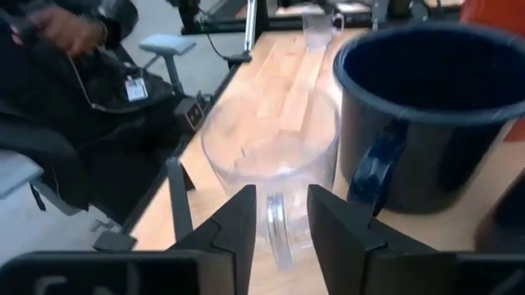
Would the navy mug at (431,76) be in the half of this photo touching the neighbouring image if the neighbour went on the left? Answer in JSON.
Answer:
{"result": "no"}
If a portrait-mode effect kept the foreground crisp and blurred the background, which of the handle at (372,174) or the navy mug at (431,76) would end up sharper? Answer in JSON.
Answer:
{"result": "the handle"}
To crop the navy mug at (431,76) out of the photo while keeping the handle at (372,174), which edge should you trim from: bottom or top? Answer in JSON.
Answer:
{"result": "top"}
